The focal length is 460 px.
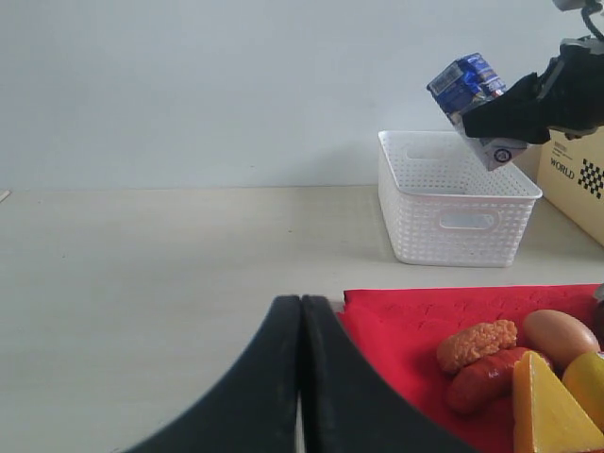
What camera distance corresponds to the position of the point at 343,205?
655mm

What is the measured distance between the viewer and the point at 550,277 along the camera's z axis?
50.9 cm

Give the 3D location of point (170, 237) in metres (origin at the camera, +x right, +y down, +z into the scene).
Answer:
(-0.159, 0.039, 0.571)

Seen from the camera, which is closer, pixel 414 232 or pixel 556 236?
pixel 414 232

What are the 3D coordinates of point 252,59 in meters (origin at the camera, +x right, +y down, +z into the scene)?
(-0.064, -0.195, 0.625)

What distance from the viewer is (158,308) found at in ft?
1.475

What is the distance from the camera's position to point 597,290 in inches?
18.04

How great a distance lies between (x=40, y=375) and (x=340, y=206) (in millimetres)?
405

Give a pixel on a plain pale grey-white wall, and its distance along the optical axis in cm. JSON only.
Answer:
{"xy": [189, 84], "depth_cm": 63.4}

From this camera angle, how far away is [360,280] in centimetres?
49.5

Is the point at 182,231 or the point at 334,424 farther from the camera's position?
the point at 182,231

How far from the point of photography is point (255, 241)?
565mm

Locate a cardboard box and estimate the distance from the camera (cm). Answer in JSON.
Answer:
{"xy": [579, 192], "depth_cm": 59.8}

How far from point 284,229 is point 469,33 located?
0.364 m

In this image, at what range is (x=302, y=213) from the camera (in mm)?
632

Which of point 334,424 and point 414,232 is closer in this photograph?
point 334,424

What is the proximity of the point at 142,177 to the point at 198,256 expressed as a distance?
0.707ft

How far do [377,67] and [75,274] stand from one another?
1.505ft

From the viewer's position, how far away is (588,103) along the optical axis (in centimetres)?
35.2
